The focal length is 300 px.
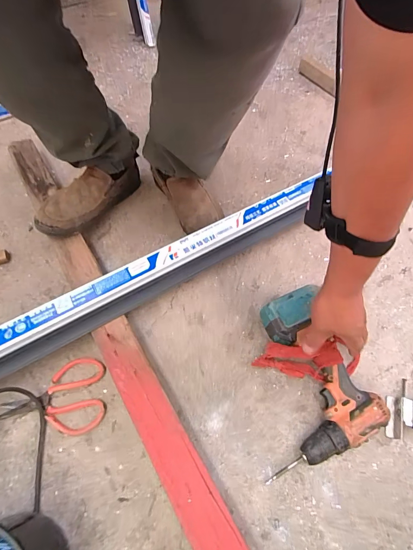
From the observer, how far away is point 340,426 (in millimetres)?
479

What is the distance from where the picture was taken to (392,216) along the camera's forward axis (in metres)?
0.272

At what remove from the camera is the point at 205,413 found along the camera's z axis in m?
0.549

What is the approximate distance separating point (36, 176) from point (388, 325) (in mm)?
838

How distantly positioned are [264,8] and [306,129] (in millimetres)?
583

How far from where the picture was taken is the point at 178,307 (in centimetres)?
62.1

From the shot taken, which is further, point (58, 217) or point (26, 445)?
point (58, 217)

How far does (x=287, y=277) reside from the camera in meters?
0.623

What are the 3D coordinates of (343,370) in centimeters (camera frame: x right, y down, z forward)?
(23.1, 15.7, 51.2)

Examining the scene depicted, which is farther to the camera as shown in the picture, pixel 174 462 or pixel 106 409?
pixel 106 409

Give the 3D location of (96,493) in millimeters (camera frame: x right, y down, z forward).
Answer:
(-169, 336, 521)

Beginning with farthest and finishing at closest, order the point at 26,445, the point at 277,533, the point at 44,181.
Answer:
the point at 44,181 > the point at 26,445 > the point at 277,533

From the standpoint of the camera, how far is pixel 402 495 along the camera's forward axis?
0.488 m

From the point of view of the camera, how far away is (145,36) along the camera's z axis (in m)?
1.033

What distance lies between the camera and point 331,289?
1.208ft

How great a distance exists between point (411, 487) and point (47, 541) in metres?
0.555

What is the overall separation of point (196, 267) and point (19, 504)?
464 mm

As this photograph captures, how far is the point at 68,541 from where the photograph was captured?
50.4 cm

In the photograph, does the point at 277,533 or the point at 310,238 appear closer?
the point at 277,533

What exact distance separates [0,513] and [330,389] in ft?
1.809

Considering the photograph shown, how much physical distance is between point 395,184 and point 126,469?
1.838 feet

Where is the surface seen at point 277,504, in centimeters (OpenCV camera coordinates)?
(11.0, 34.8, 49.5)

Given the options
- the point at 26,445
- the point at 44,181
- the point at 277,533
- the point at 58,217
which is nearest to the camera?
the point at 277,533
